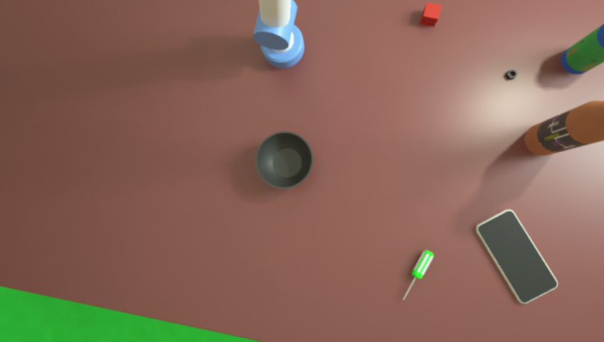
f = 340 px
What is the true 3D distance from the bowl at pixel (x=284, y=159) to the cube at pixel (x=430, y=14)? Straight line: 39.2 cm.
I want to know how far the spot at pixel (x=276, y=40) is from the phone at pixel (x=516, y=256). Close to 56.9 cm.
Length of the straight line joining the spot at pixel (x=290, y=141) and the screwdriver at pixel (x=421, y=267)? Around 33.1 cm.
